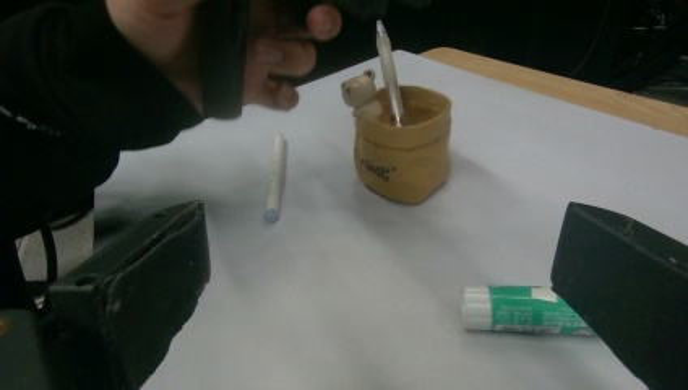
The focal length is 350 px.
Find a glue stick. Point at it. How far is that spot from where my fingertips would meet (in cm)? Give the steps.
Where the fingertips would meet: pixel (371, 215), depth ~ 11.2 cm
Glue stick: pixel (521, 309), depth ~ 19.0 cm
Ahead = object depth - fingertip depth = 19.0 - 11.2 = 7.8 cm
Right of the fingertips ~ 8.7 cm
Down from the fingertips ~ 5.6 cm
Total distance = sqrt(ahead**2 + right**2 + down**2) = sqrt(7.8**2 + 8.7**2 + 5.6**2) = 13.0 cm
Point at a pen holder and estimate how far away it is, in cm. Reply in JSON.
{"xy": [399, 153], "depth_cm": 26.8}
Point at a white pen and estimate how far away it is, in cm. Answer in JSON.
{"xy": [385, 67], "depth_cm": 29.7}
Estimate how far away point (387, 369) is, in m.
0.20
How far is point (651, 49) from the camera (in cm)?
146.4
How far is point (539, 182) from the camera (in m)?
0.30
